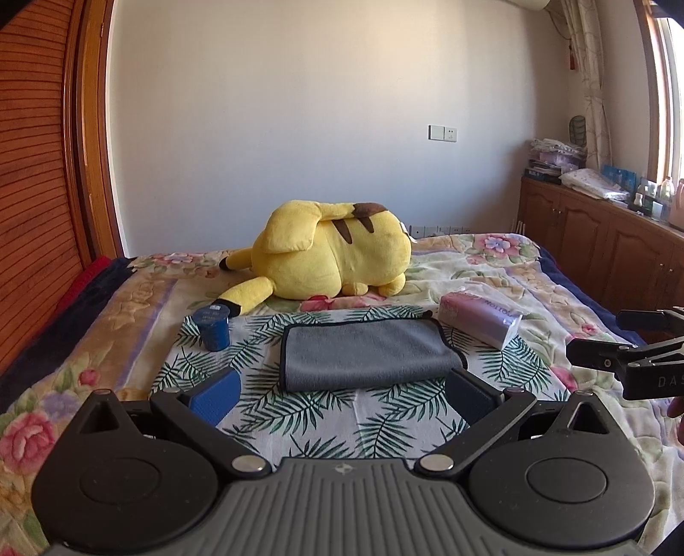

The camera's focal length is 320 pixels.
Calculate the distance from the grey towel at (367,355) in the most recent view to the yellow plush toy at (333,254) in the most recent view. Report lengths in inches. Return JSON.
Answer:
{"answer_in": 11.5}
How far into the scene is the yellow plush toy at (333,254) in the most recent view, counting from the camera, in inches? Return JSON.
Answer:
{"answer_in": 28.5}
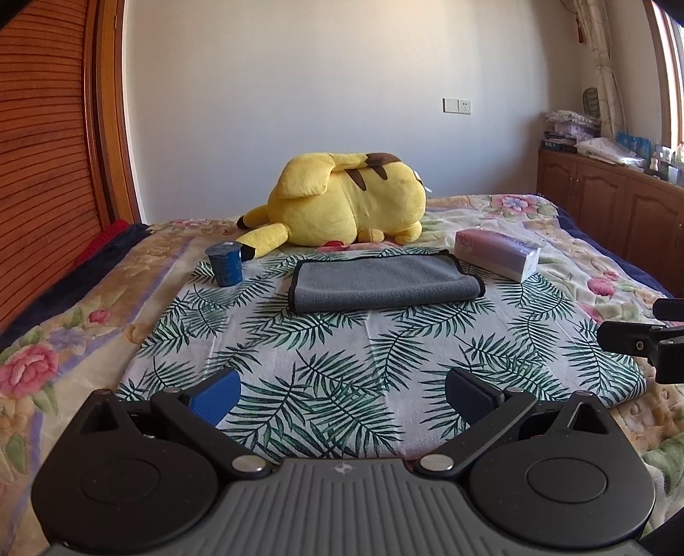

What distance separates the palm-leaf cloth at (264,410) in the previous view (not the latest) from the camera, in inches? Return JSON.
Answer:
{"answer_in": 16.3}
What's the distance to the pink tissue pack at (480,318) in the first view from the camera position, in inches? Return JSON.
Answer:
{"answer_in": 21.8}
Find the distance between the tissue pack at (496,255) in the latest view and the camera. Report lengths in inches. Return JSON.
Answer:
{"answer_in": 20.7}
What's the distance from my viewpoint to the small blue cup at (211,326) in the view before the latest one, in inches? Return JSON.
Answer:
{"answer_in": 19.7}
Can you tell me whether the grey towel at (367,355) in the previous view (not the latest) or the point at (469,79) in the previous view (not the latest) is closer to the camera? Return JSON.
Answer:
{"answer": "grey towel at (367,355) in the previous view (not the latest)"}
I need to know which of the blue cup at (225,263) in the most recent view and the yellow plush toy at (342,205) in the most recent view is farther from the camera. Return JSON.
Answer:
{"answer": "yellow plush toy"}
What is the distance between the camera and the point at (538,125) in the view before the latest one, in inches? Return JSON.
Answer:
{"answer_in": 60.3}
